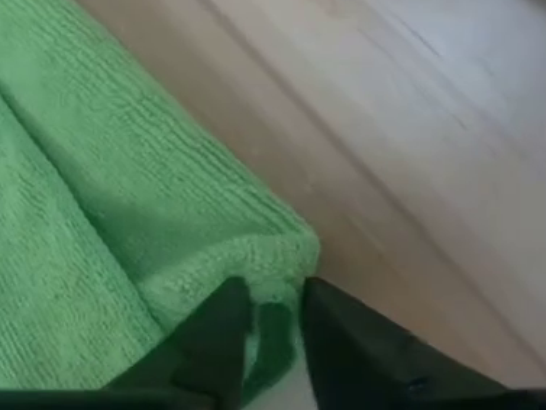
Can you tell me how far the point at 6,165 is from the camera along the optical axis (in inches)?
5.32

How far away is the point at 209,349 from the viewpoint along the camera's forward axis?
6.7 centimetres

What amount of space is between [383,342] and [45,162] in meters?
0.109

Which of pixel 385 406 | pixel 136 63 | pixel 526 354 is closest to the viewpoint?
pixel 385 406

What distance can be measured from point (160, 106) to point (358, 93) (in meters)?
0.051

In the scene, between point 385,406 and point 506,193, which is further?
point 506,193

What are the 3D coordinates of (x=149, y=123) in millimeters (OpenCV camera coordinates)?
(-33, -22, 124)

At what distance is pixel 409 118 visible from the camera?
0.114m

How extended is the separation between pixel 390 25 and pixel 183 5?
0.057 meters

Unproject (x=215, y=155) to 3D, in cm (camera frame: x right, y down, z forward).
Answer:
(-1.5, -1.3, 12.0)

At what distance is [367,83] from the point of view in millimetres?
117

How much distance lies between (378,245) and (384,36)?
0.050 meters

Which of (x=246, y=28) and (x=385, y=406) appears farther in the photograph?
(x=246, y=28)

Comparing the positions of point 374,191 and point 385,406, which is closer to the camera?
point 385,406

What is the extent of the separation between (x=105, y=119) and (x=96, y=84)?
10mm

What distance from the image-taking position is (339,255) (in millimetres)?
120

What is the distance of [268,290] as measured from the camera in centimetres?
10.7

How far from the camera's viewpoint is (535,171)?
10.7cm

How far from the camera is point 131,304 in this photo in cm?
12.4

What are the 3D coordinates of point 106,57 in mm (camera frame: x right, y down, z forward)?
(-47, -41, 127)

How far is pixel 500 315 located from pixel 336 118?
5.9cm

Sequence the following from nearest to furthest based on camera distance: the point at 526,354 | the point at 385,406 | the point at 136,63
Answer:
the point at 385,406, the point at 526,354, the point at 136,63

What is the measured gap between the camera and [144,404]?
0.033 metres
